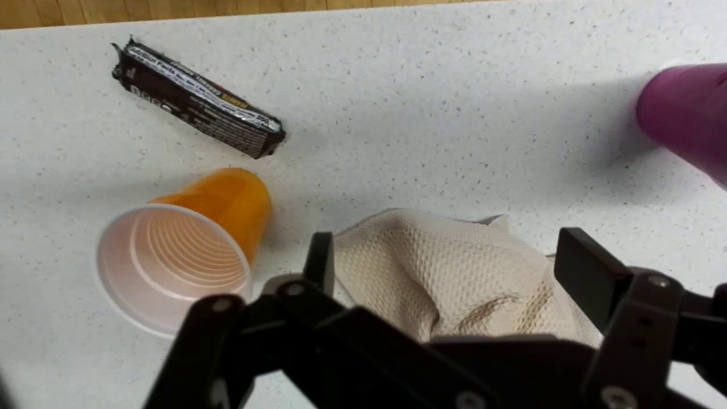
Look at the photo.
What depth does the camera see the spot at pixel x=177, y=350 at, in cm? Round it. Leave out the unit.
9
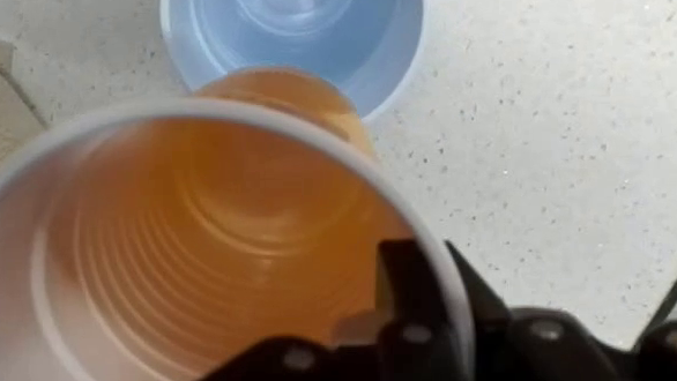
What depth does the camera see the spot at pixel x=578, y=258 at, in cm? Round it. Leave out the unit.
47
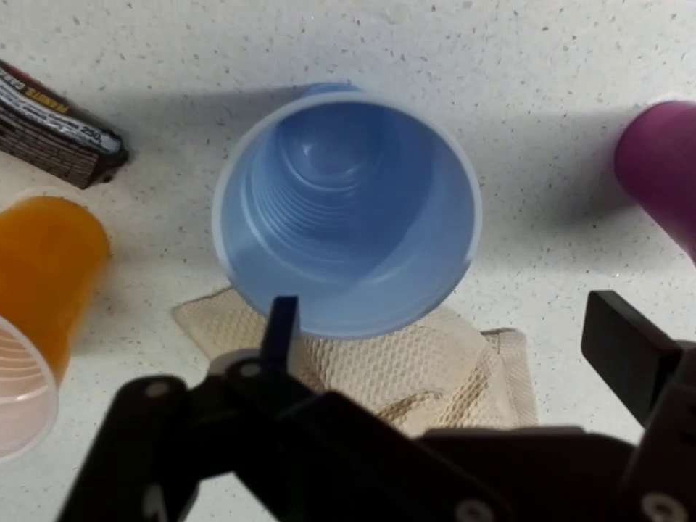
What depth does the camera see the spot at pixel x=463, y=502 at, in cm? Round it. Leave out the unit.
7
